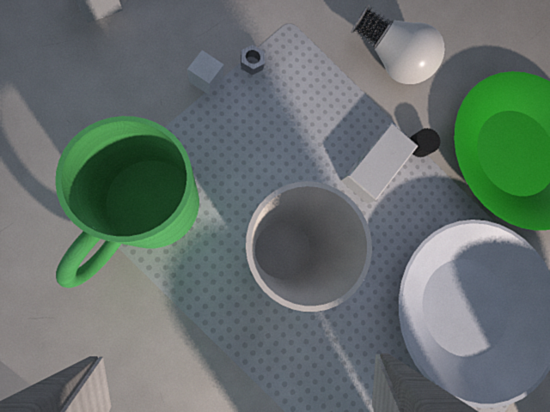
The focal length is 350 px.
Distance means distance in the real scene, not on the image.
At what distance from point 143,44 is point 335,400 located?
0.33 meters

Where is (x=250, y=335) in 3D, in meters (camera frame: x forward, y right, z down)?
(0.269, -0.019, 0.099)

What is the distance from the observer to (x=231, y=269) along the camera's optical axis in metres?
0.27

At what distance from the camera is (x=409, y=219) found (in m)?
0.30

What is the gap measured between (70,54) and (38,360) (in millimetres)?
232

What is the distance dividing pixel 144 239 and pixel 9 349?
14.8cm

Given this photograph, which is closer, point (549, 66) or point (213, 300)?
point (213, 300)

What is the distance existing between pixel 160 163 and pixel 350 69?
0.19 meters

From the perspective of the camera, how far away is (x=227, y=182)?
285 mm

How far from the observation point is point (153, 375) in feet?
0.83

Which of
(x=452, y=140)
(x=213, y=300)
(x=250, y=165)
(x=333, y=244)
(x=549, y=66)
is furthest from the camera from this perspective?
(x=549, y=66)

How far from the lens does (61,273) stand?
193 millimetres

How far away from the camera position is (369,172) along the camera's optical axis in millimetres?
286

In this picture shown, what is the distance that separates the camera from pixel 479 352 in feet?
0.96

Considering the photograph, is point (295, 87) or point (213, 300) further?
point (295, 87)

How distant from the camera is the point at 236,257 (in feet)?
0.91

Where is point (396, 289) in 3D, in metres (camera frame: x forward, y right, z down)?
(0.293, 0.102, 0.070)
